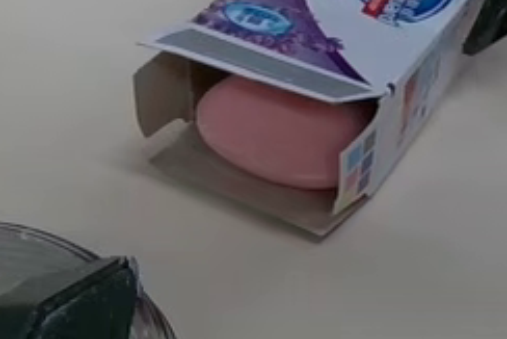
Question: open gripper how much for the pink soap bar at (285,136) in millimetres? No need to be exact. Digits only.
Answer: 22

Question: How far is the pink soap bar at (285,136) from where the picture was taken in millimetres? No need to be exact. Digits only.
Answer: 199

